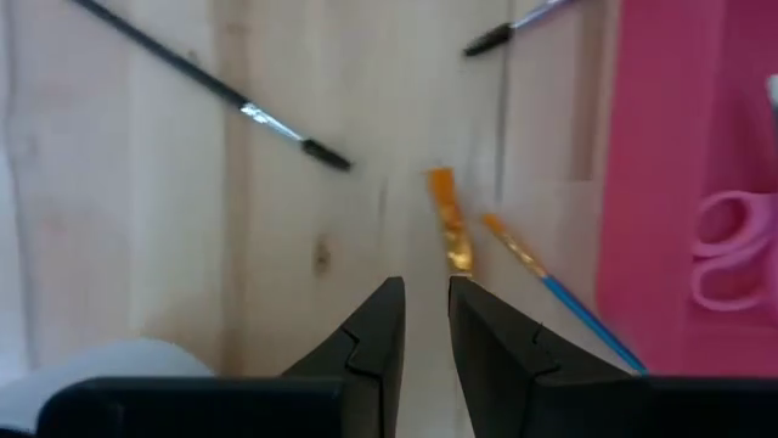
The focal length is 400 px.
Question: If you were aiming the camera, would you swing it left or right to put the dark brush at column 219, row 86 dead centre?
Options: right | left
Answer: left

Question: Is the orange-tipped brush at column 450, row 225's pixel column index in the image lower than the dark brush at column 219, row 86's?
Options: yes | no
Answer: no

